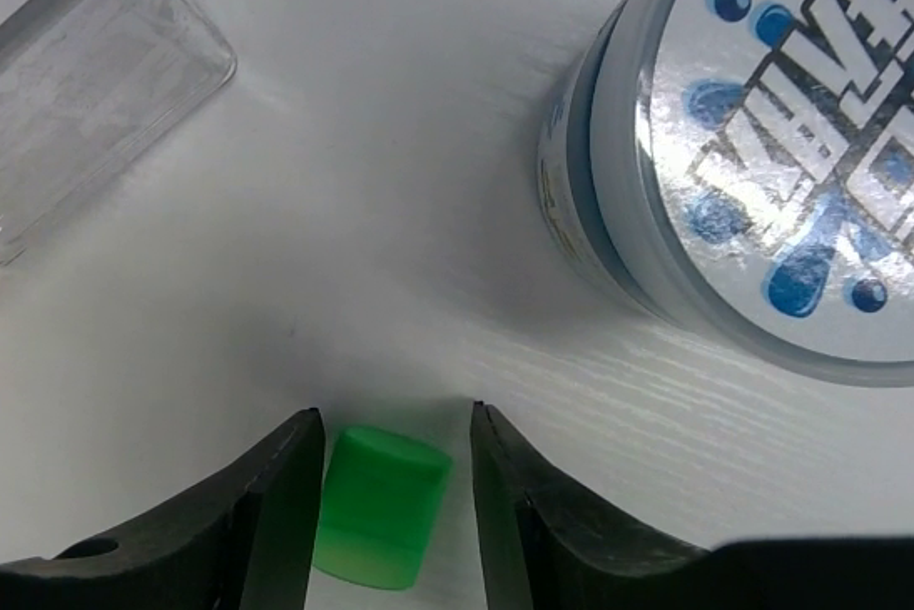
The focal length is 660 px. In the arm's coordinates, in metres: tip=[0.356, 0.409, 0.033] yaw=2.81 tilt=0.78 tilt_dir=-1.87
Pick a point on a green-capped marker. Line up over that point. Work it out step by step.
Green-capped marker: at (385, 487)
Going straight down, the gripper lands at: (396, 422)
Gap right in the picture: about -0.002 m
Gap up in the picture: about -0.011 m
Picture right, in the arm's axes = (cos(yaw), sin(yaw)) = (cos(2.81), sin(2.81)) = (-0.946, 0.326)
Picture up, in the arm's axes = (-sin(yaw), cos(yaw)) = (-0.326, -0.946)
Move = gap right * picture right + gap up * picture up = -0.002 * (-0.946, 0.326) + (-0.011) * (-0.326, -0.946) = (0.005, 0.010) m
New position = tip + move = (0.356, 0.409) + (0.005, 0.010) = (0.361, 0.419) m
Distance to move = sqrt(0.005^2 + 0.010^2) = 0.011 m
Lined up before moving (within 0.02 m)? 0.011 < 0.02, so yes
